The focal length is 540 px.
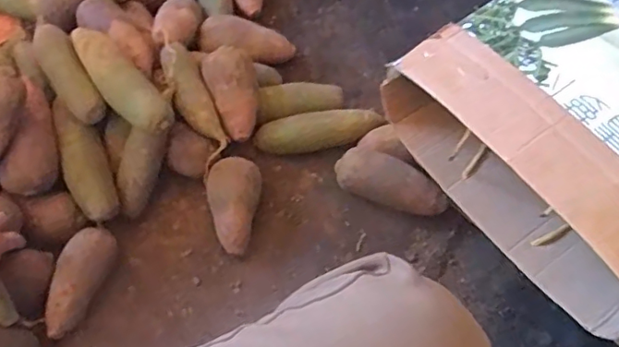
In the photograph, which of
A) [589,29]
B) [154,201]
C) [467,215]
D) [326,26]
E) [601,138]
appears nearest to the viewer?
[601,138]

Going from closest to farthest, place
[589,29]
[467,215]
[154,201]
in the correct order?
[589,29], [467,215], [154,201]

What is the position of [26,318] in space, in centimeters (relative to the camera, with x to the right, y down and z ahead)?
(-36.8, 18.9, 70.6)

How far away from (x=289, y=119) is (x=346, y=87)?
0.150m

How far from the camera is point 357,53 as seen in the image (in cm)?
96.1

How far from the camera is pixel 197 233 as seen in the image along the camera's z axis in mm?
795

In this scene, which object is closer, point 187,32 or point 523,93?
point 523,93

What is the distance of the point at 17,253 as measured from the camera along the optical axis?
0.709 meters

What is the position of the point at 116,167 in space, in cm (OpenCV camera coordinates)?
(-27.2, -0.8, 76.7)

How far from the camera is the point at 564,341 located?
2.356ft

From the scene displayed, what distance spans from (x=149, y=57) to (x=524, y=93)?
56.8cm

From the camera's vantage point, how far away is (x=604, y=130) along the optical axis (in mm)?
548

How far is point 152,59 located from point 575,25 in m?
0.604

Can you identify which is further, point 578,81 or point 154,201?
point 154,201

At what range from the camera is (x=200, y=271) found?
77.3 cm

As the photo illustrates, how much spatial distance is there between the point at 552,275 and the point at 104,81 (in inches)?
23.93

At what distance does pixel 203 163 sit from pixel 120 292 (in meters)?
0.213

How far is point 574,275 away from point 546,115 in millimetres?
202

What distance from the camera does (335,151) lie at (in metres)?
0.846

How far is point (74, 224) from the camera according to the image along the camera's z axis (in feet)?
2.468

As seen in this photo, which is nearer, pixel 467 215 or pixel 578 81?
pixel 578 81

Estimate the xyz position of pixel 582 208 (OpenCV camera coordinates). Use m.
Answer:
(0.254, 0.032, 0.505)

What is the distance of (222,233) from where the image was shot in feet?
2.474
